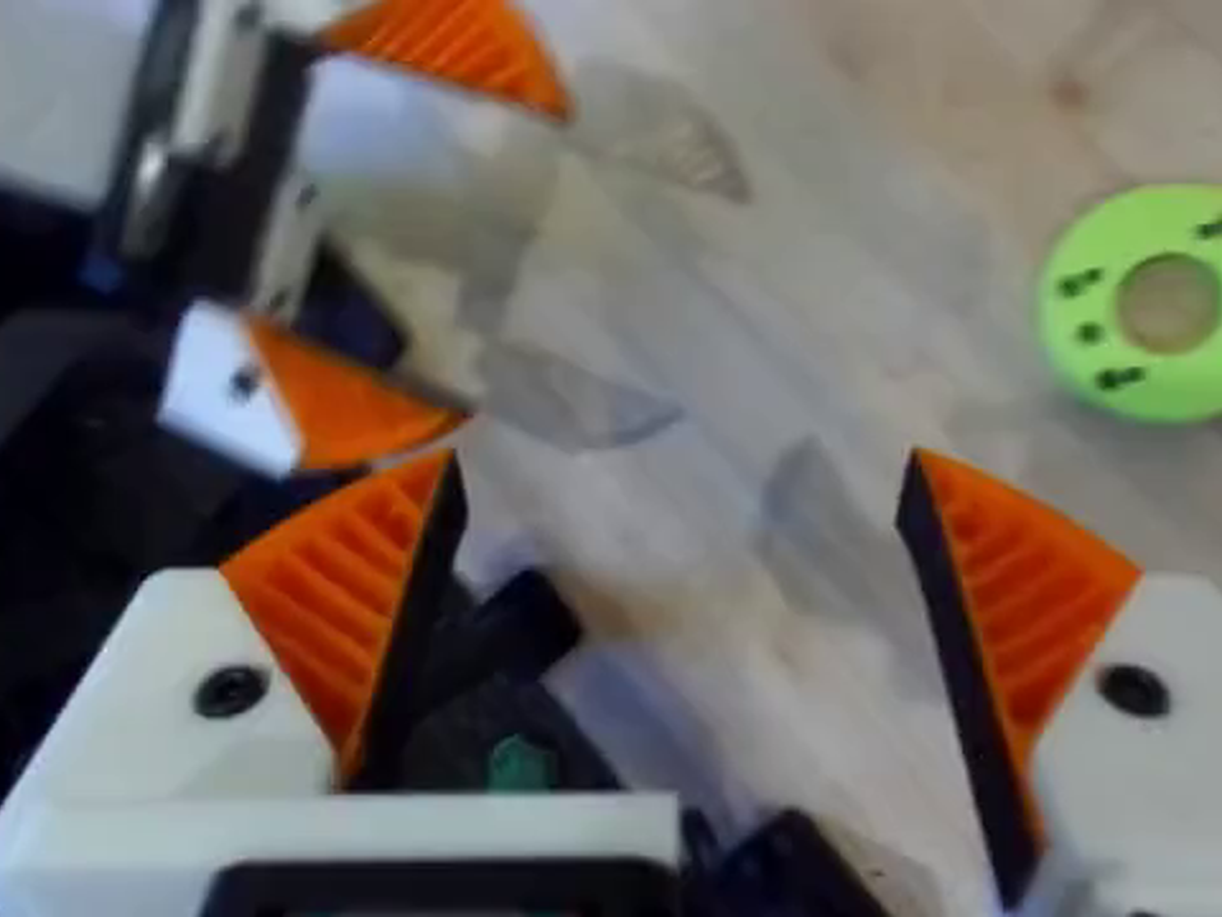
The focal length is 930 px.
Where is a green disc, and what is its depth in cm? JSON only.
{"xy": [1157, 220], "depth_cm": 34.3}
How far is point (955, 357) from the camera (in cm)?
39.2
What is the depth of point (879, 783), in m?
0.416
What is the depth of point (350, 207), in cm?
49.5
